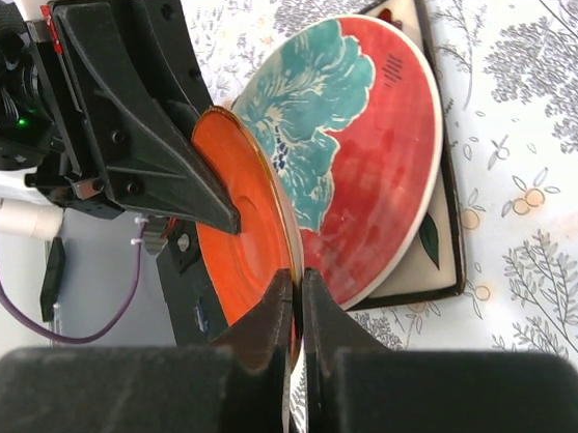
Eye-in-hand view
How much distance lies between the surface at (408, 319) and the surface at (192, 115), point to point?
They're about 17.6 cm apart.

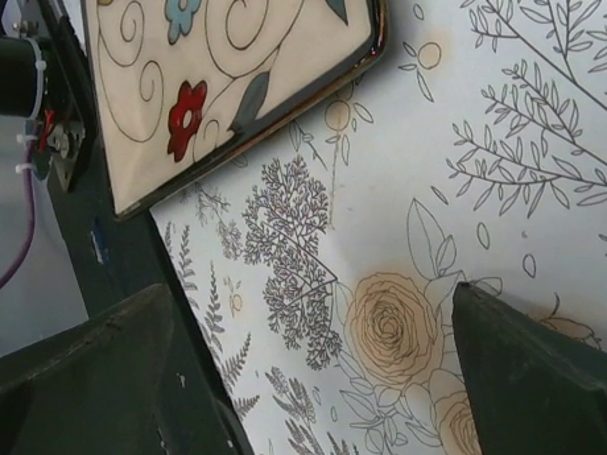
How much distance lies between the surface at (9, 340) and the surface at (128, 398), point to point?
They're about 59.1 cm apart.

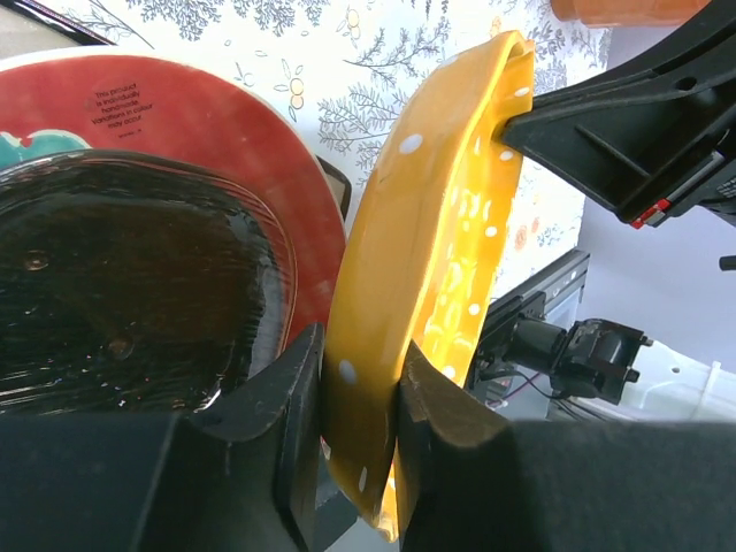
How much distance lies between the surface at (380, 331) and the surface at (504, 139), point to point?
They're about 15.6 cm apart.

